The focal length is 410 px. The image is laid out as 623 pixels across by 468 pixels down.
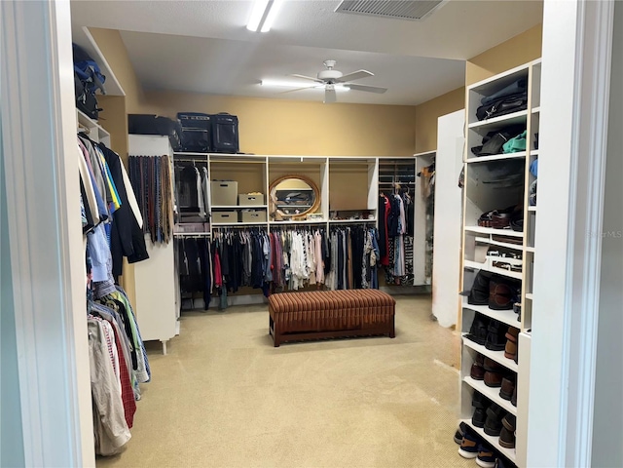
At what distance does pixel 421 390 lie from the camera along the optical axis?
3180 mm

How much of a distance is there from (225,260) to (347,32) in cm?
342

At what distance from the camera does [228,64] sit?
13.9 feet

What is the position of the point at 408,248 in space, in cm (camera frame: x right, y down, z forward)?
(141, 21, 591)

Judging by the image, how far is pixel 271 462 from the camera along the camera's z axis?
2.33m

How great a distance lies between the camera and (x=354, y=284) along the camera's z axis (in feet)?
19.0

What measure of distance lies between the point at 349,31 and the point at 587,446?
2.38 metres

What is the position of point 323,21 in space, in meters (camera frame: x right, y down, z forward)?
(0.07, -1.24, 2.38)

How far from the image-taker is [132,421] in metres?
2.68

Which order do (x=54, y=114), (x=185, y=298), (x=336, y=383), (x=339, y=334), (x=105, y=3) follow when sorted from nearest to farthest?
1. (x=54, y=114)
2. (x=105, y=3)
3. (x=336, y=383)
4. (x=339, y=334)
5. (x=185, y=298)

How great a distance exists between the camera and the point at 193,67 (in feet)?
14.3

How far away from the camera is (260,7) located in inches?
87.4

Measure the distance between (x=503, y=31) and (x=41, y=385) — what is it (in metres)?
2.89

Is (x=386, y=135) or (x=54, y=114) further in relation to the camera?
(x=386, y=135)

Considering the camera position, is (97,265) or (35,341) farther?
(97,265)

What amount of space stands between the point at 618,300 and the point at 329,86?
3.72 m

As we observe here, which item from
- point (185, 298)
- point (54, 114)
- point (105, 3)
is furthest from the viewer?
point (185, 298)

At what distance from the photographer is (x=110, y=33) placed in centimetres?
324

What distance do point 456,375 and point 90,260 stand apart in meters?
2.91

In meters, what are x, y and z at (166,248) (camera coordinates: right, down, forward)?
(-1.38, 0.13, 3.87)

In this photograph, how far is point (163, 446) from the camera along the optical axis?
2496 mm

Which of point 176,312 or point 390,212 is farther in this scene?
point 390,212

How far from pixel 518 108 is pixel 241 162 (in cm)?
406
